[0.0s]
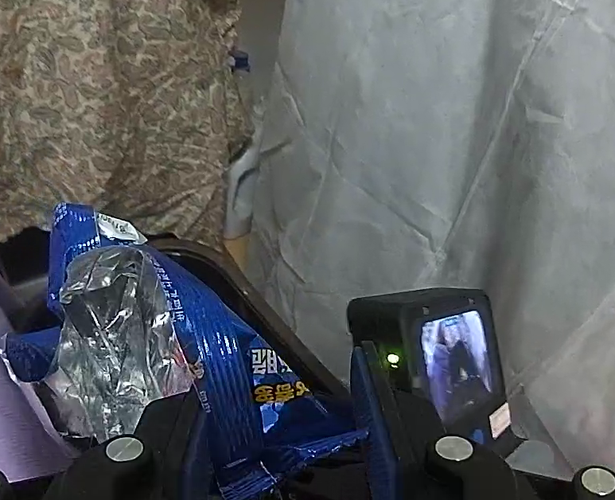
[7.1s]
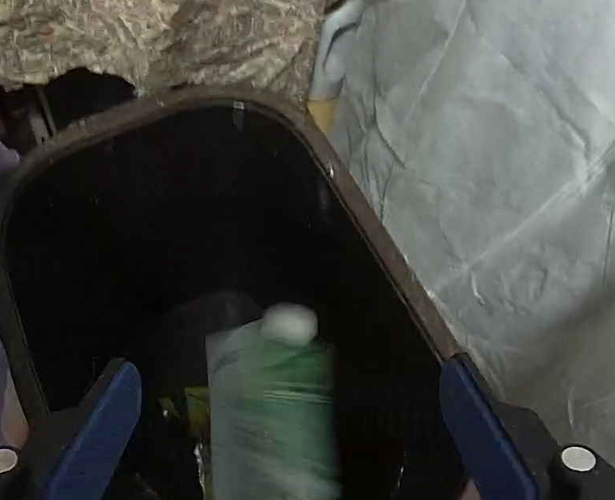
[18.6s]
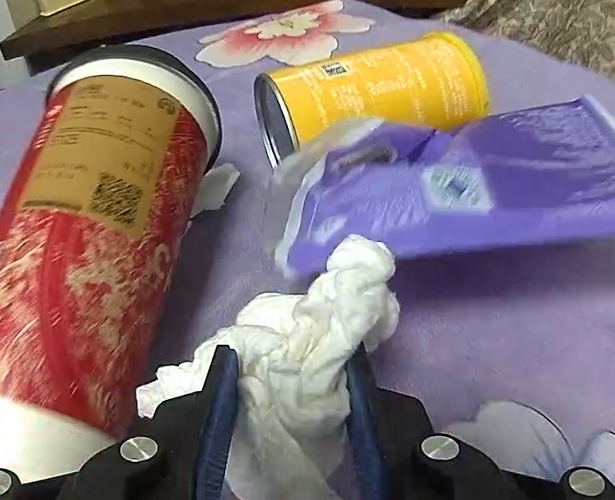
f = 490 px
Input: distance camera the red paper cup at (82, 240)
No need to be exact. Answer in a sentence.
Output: The camera is 145 millimetres from the red paper cup at (82, 240).
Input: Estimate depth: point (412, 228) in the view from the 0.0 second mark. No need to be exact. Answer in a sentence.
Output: It's about 472 millimetres away.
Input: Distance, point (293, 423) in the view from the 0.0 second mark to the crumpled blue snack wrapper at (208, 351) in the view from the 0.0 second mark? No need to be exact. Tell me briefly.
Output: About 26 millimetres.
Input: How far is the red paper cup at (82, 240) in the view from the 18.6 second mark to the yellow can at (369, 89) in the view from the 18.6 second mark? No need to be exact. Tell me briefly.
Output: Roughly 146 millimetres in a straight line.
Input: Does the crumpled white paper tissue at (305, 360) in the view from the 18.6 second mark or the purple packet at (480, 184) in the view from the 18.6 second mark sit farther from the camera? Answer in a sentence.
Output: It's the purple packet.
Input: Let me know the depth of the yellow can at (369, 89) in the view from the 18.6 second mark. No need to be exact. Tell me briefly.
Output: Approximately 220 millimetres.
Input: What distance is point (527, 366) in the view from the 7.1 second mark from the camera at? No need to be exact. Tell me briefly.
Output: 428 millimetres or so.
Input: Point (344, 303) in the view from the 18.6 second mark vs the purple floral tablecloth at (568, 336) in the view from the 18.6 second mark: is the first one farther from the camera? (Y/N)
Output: N
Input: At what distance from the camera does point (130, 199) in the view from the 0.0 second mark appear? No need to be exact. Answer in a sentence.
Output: It's about 778 millimetres away.
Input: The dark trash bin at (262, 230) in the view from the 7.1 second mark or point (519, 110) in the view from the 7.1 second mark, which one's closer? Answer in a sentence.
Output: Point (519, 110) in the view from the 7.1 second mark is closer.
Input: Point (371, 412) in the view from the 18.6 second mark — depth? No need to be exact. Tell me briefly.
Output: Looks like 88 millimetres.
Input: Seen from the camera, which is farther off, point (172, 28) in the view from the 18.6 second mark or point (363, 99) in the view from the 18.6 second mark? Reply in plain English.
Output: Looks like point (172, 28) in the view from the 18.6 second mark.
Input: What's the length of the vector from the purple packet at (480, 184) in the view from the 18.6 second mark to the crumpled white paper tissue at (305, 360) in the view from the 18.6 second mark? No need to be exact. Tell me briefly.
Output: Just about 77 millimetres.
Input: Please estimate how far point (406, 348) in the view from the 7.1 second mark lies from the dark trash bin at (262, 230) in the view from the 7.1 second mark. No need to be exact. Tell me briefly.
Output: approx 184 millimetres
